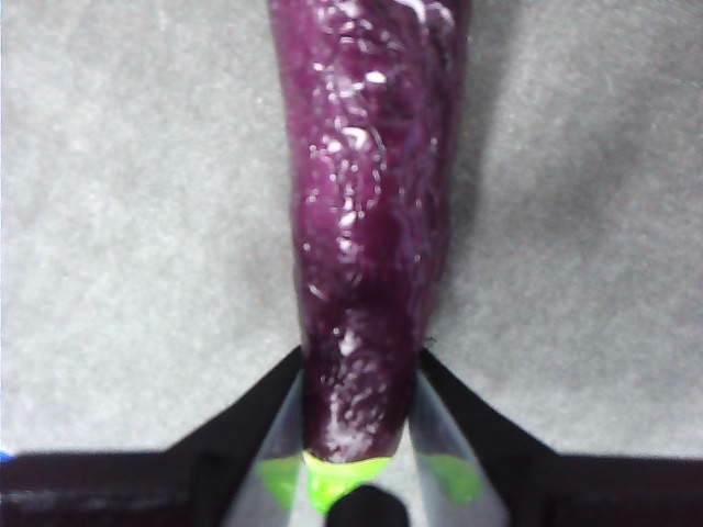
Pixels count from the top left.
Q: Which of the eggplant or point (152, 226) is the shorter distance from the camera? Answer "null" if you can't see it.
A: eggplant
